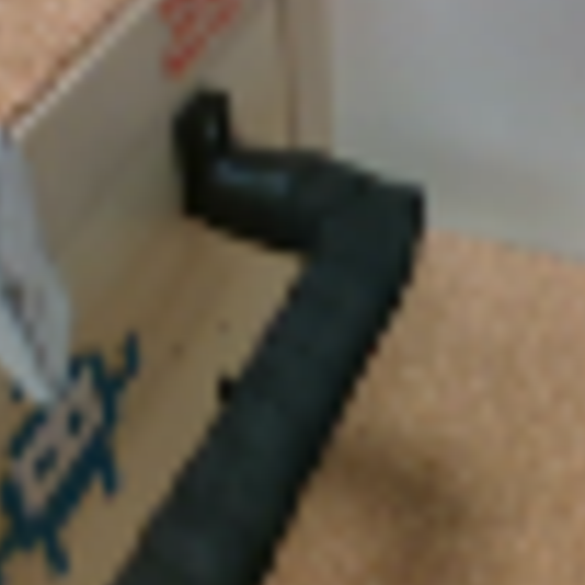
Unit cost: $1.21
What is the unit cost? $1.21
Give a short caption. A bent black bar on a tan panel with blue and red markings.
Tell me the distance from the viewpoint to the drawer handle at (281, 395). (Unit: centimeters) About 32.0 centimeters from the camera.
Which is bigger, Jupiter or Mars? Jupiter
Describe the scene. A thick black bar with a bend near its end is attached to a tan, wood-like surface with blue and red markings. A speckled brown surface lies to the right, with a pale grey area above it. Something light grey shows at the left edge.
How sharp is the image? It is very blurry and low in resolution.
